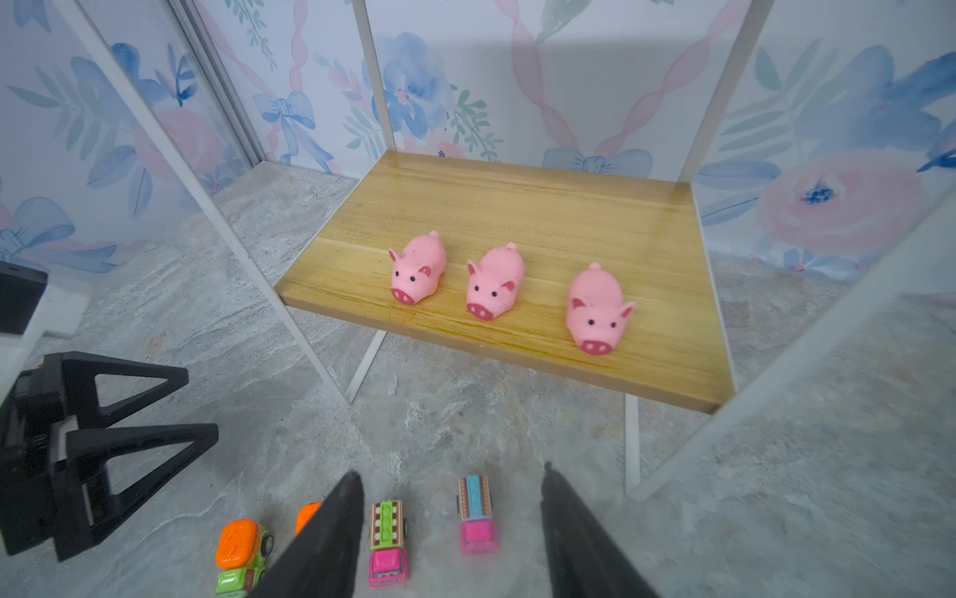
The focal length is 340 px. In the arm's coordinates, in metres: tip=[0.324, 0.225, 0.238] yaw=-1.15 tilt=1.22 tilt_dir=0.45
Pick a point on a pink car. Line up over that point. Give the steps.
Pink car: pixel (479, 532)
Spot straight below the gripper: (467, 579)
Error right in the image ≈ 0.011 m
Error up in the image ≈ 0.024 m
Image right, in the arm's axes = (cos(yaw), sin(yaw)) = (cos(-1.15), sin(-1.15)) = (0.408, -0.913)
Image up, in the arm's axes = (-sin(yaw), cos(yaw)) = (0.913, 0.408)
Move = error right × image right + error up × image up = 0.011 × (0.408, -0.913) + 0.024 × (0.913, 0.408) = (0.026, 0.000) m
New position = tip + move = (0.324, 0.225) + (0.026, 0.000) = (0.350, 0.225) m
Distance to move = √(0.026² + 0.000²) = 0.026 m
Already lined up (within 0.02 m)? 0.026 ≥ 0.02, so no
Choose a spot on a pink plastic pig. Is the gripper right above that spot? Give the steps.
Pink plastic pig: pixel (599, 312)
Spot straight below the gripper: (467, 579)
Error right in the image ≈ 0.077 m
Error up in the image ≈ 0.087 m
Image right, in the arm's axes = (cos(yaw), sin(yaw)) = (cos(-1.15), sin(-1.15)) = (0.408, -0.913)
Image up, in the arm's axes = (-sin(yaw), cos(yaw)) = (0.913, 0.408)
Move = error right × image right + error up × image up = 0.077 × (0.408, -0.913) + 0.087 × (0.913, 0.408) = (0.111, -0.035) m
New position = tip + move = (0.324, 0.225) + (0.111, -0.035) = (0.435, 0.190) m
Distance to move = √(0.111² + (-0.035)²) = 0.116 m
Lined up (within 0.02 m)? 0.116 ≥ 0.02, so no
